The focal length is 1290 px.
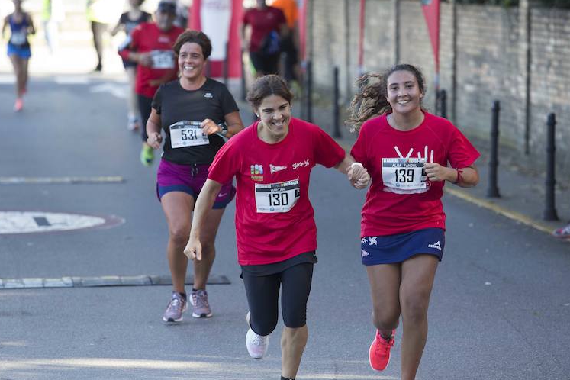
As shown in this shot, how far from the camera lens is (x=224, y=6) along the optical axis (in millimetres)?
25229

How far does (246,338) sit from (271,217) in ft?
3.55

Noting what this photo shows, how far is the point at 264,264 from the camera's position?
6475 mm

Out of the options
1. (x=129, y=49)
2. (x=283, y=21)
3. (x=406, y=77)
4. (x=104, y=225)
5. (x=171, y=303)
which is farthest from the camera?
(x=283, y=21)

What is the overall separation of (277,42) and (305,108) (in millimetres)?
1300

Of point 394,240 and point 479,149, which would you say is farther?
point 479,149

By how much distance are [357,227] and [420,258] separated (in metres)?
5.57

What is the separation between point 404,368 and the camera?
6467 mm

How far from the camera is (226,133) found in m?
8.47

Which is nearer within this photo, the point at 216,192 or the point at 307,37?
the point at 216,192

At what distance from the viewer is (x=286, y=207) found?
647 cm

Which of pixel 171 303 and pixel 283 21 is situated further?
pixel 283 21

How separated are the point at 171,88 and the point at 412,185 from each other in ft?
8.46

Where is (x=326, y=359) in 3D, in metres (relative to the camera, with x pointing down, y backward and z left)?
(0.98, -7.44, -0.24)

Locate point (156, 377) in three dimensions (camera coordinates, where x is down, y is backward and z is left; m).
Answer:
(1.03, -7.06, 0.70)

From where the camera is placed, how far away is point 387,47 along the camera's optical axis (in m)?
22.7

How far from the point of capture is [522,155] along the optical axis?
54.0ft

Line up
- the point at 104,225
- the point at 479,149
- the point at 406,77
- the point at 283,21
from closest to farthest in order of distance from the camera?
the point at 406,77
the point at 104,225
the point at 479,149
the point at 283,21

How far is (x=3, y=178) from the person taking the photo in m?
15.1

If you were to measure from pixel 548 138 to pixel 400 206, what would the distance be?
19.7 ft

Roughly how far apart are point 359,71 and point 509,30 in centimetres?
378

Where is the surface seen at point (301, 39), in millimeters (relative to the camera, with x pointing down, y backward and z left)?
(-2479, -21144, -276)

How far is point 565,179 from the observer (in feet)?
47.5
